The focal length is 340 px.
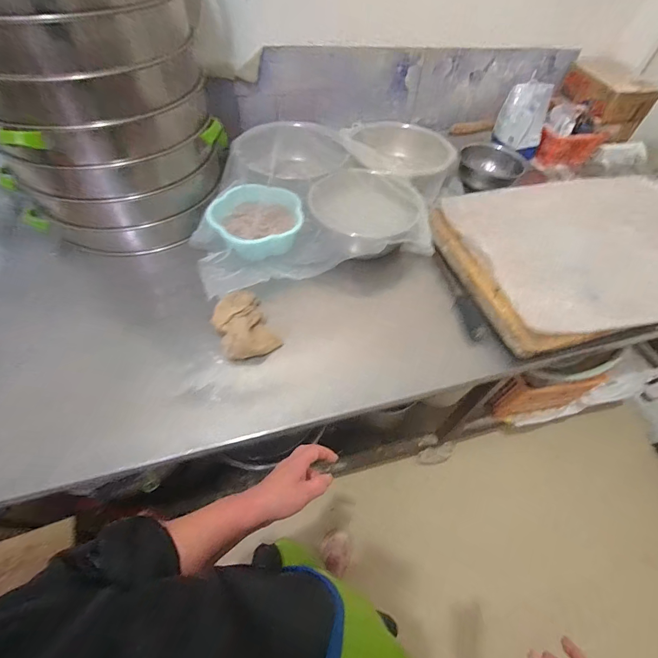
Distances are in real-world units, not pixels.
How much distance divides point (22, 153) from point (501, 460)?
2019 millimetres

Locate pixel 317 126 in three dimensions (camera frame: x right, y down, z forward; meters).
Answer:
(-0.043, -0.779, 1.289)

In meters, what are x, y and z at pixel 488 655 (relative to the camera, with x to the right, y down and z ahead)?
(0.519, 1.064, 1.093)

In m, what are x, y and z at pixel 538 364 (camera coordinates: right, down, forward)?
(0.538, 0.091, 0.862)

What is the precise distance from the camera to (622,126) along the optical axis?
4.781ft

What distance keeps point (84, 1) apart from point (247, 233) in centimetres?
57.1

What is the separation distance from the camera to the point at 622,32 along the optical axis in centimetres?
147.8

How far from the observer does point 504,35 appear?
1.616 metres

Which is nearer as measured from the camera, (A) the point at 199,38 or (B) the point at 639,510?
(A) the point at 199,38

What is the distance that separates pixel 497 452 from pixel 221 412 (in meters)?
1.408

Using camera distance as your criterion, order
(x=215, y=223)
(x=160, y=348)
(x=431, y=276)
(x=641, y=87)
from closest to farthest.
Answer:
(x=215, y=223)
(x=431, y=276)
(x=160, y=348)
(x=641, y=87)

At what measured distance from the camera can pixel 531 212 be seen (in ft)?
3.331

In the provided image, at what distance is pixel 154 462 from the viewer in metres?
0.679

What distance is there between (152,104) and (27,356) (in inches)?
30.50

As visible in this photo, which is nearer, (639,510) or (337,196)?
(337,196)

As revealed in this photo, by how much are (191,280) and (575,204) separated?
1.251m

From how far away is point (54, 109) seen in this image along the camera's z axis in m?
0.737

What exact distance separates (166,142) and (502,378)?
3.522 feet

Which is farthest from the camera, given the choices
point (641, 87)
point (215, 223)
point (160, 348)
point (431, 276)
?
point (641, 87)

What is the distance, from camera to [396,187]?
1021 mm

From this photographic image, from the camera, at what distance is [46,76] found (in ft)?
2.306

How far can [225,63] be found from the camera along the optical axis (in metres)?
1.142
